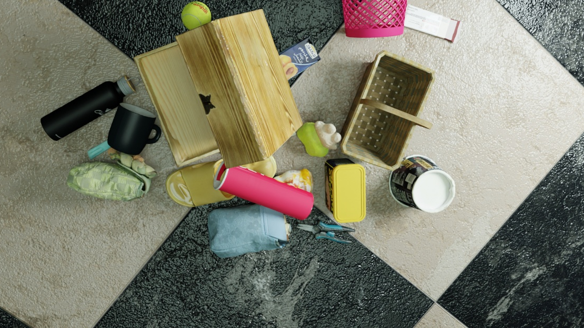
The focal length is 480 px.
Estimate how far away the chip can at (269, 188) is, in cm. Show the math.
Edge pixels: (216, 173), (312, 209)
Physical size across the line of sight ≈ 22.7 cm
Apparent size = √((312 − 216)² + (209 − 173)²) = 103 px
Distance = focal length × physical size ÷ apparent size = 480 × 22.7 ÷ 103 = 105.8 cm
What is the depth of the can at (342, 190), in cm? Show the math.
Edge pixels: (344, 158), (346, 222)
Physical size across the line of sight ≈ 15.3 cm
Apparent size = √((346 − 344)² + (222 − 158)²) = 64 px
Distance = focal length × physical size ÷ apparent size = 480 × 15.3 ÷ 64 = 114.8 cm
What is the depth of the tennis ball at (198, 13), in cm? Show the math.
Edge pixels: (181, 19), (209, 8)
Physical size across the line of sight ≈ 6.7 cm
Apparent size = √((209 − 181)² + (19 − 8)²) = 30 px
Distance = focal length × physical size ÷ apparent size = 480 × 6.7 ÷ 30 = 107.2 cm
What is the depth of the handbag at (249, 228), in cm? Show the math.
Edge pixels: (208, 236), (290, 226)
Physical size across the line of sight ≈ 19.5 cm
Apparent size = √((290 − 208)² + (236 − 226)²) = 83 px
Distance = focal length × physical size ÷ apparent size = 480 × 19.5 ÷ 83 = 112.8 cm
